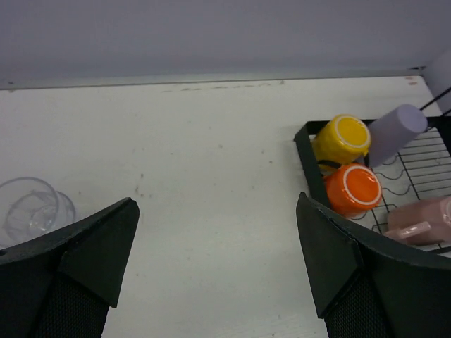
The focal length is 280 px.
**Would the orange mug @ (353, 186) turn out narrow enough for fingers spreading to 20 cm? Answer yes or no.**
yes

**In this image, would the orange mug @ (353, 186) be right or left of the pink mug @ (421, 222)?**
left

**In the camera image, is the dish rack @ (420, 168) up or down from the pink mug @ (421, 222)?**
up

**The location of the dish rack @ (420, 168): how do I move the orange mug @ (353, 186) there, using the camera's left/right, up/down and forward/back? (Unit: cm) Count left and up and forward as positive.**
[-23.9, 3.2, 17.8]

